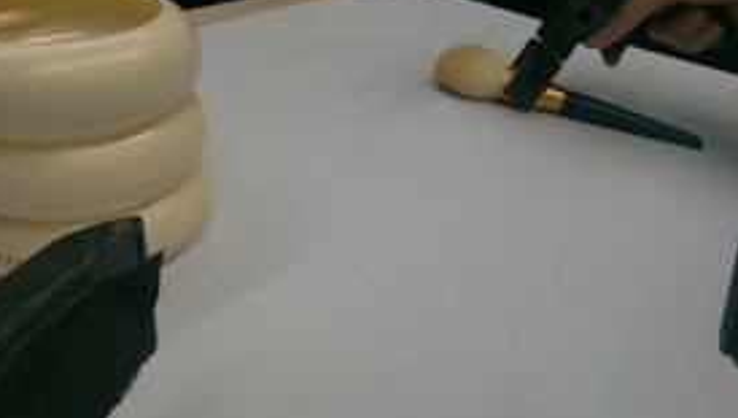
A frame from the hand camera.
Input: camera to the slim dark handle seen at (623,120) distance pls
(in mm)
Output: 406 mm
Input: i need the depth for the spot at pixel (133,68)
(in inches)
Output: 7.9 in
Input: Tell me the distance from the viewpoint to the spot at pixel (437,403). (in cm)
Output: 21.1 cm
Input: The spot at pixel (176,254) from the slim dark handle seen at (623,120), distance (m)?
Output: 0.313 m
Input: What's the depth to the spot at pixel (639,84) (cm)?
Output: 48.8 cm
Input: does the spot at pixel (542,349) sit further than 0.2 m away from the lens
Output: yes
